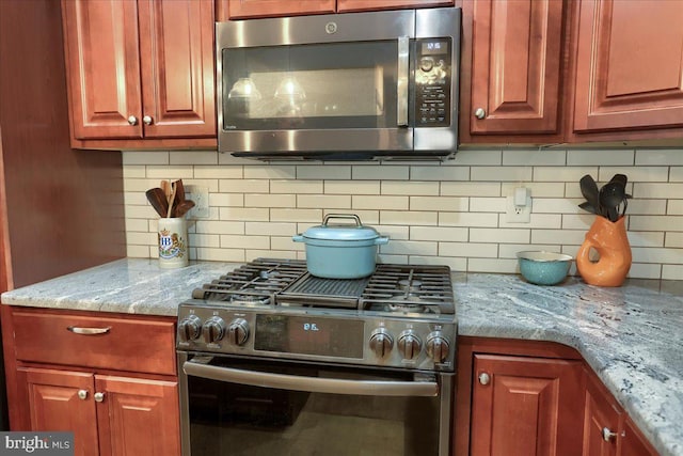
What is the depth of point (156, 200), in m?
1.842
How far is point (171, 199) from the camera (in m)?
1.846
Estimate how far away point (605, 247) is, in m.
1.521
